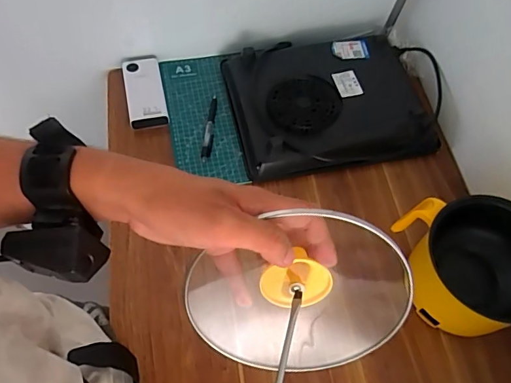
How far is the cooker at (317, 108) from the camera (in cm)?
80.8
